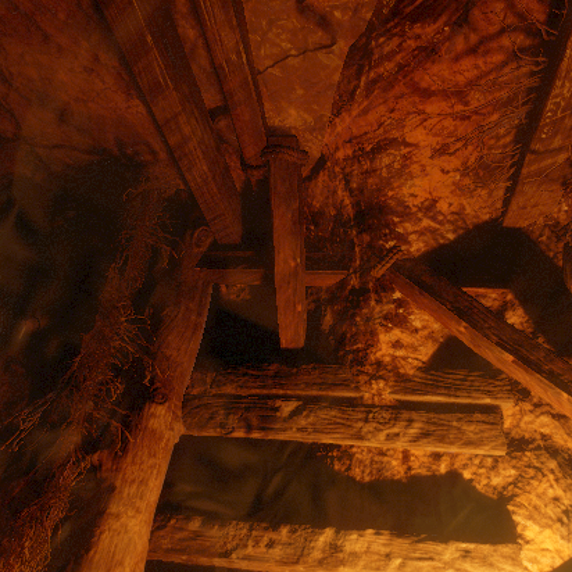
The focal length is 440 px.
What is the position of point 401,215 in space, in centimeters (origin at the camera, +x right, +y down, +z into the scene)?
(69, -40, 261)

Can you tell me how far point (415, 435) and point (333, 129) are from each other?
179 centimetres

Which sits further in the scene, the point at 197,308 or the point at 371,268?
the point at 197,308

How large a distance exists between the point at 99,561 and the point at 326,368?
5.14 feet

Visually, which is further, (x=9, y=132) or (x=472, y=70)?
(x=9, y=132)

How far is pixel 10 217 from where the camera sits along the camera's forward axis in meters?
3.51

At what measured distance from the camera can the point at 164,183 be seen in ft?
10.7

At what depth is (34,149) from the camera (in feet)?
10.5

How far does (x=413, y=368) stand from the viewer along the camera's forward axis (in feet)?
8.79

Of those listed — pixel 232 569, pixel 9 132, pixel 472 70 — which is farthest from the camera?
pixel 9 132

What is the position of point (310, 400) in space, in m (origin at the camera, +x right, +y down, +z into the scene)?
(0.17, 0.78, 2.91)

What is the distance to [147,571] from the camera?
2715mm

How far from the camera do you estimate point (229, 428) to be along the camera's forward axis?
2708mm

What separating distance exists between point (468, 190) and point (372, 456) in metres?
1.69

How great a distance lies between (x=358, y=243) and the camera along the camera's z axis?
280 centimetres

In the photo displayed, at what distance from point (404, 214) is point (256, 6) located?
1.24 metres

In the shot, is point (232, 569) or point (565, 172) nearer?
point (565, 172)

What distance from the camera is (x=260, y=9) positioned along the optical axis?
88.5 inches

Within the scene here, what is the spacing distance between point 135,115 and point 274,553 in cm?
261

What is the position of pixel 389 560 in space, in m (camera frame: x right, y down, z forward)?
(0.54, 1.44, 2.12)

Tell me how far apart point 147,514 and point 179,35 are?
2.43 m

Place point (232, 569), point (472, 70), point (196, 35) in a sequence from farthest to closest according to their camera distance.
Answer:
point (232, 569), point (196, 35), point (472, 70)

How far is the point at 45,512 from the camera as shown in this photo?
2.06m
